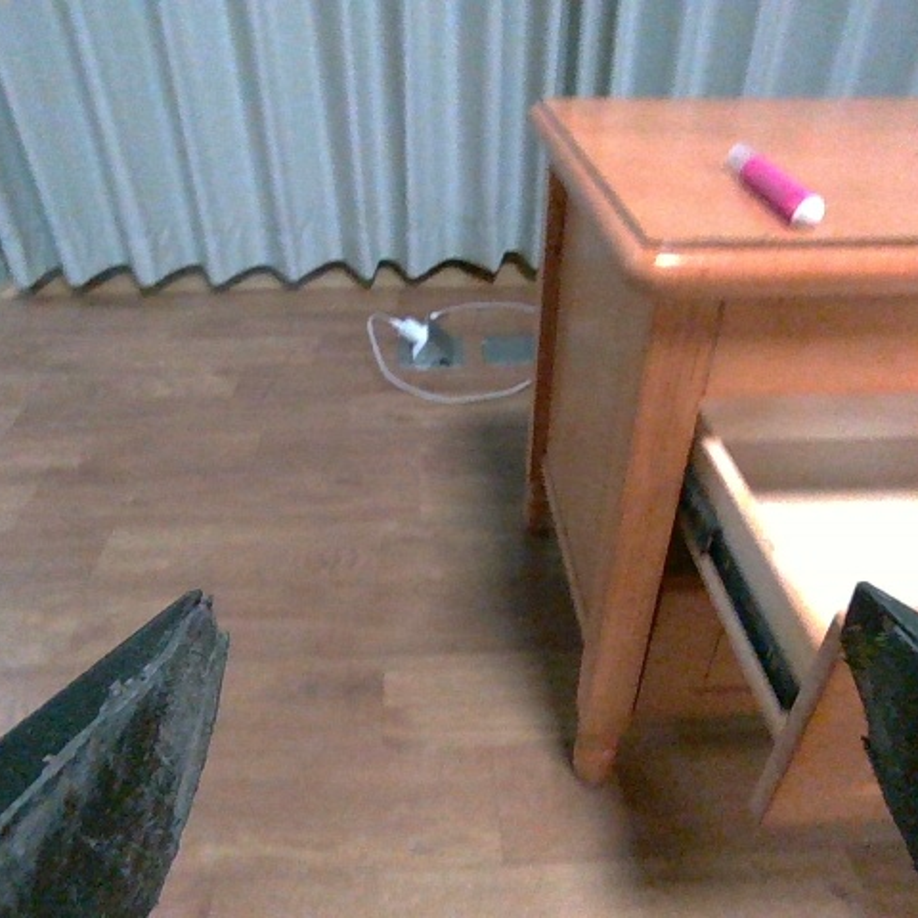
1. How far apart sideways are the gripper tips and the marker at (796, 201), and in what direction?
Right by 17.5 cm.
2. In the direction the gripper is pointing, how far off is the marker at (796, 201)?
Roughly 34.0 cm.
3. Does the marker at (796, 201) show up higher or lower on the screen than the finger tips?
Higher.
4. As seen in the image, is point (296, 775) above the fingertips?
No.
